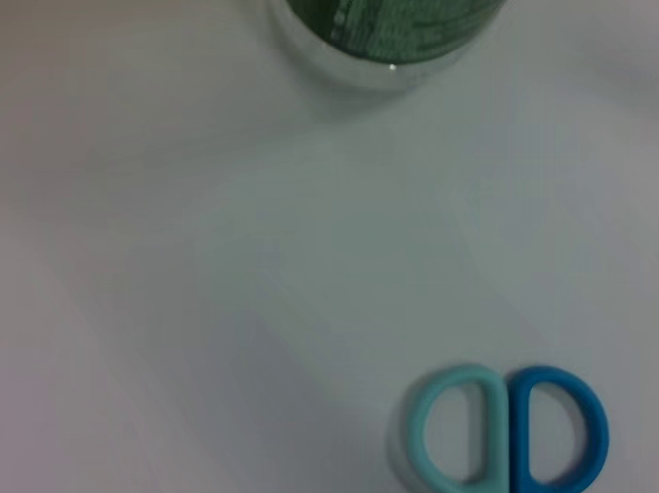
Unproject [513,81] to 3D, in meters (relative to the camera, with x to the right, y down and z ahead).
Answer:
(0.051, -0.046, 0.201)

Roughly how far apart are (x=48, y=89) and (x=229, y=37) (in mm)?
50

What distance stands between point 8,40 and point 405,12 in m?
0.112

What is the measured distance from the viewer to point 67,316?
0.606ft

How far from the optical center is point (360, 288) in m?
0.191

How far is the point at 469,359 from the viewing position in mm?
191

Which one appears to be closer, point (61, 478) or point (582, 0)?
point (61, 478)

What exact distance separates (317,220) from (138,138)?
5.3 cm

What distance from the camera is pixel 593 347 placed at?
0.637 ft

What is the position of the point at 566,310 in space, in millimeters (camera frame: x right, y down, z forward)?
(64, 18, 195)

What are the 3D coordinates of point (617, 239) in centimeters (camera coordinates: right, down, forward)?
(7.9, -0.2, 19.8)

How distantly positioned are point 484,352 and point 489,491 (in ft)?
0.117

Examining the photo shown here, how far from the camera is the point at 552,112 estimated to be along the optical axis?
7.90 inches

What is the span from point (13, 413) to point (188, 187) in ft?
0.239

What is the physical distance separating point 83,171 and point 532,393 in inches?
5.26

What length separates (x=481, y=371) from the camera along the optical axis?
7.39 inches

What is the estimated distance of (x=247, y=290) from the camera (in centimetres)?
18.9

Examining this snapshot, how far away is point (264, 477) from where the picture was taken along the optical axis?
184 millimetres

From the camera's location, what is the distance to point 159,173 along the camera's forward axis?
0.191m
